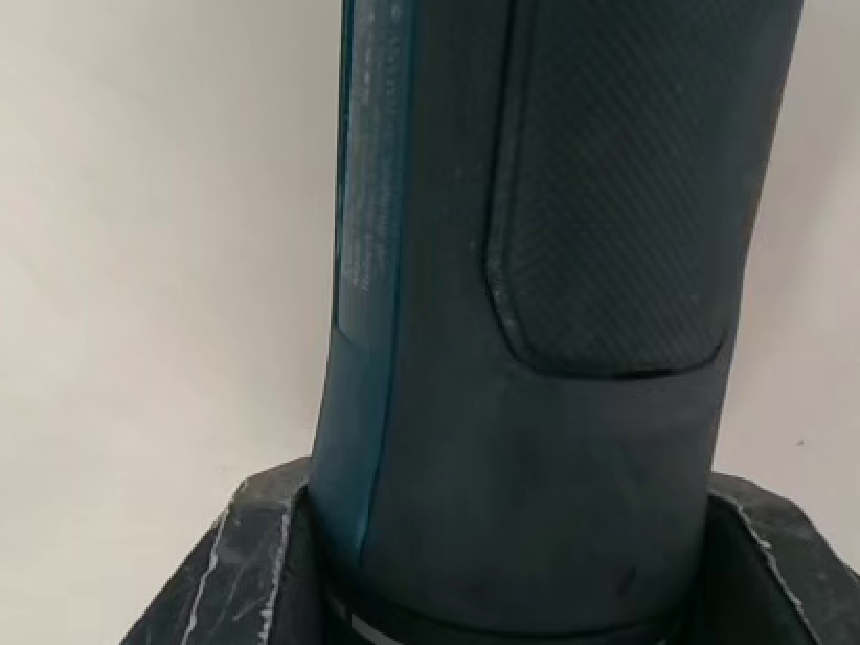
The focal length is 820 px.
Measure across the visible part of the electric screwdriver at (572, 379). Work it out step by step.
True size ≈ 3.4 cm
Endpoints: (329, 363), (721, 390)
Size in the image = √((721 - 329)² + (390 - 363)²) = 393 px
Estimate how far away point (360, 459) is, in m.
0.070
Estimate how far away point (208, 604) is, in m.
0.066
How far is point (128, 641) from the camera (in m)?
0.065
